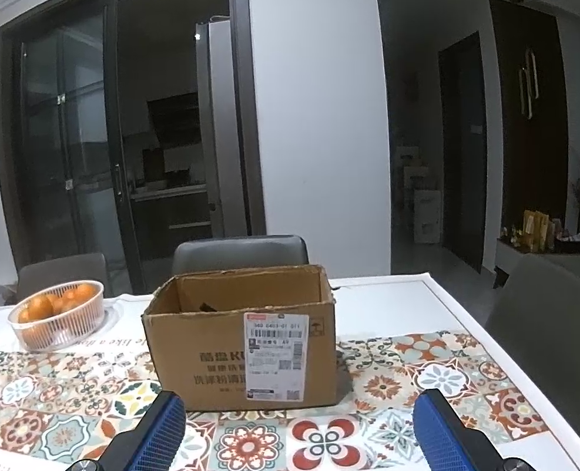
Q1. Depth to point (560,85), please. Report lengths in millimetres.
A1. about 2104mm

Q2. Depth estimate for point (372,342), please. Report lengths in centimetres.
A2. about 58.3cm

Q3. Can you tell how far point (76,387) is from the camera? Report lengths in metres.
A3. about 0.493m

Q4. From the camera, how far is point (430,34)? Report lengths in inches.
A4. about 124.1in

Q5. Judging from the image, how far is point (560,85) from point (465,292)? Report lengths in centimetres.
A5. about 190.4cm

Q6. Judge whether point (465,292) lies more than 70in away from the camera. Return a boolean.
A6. true

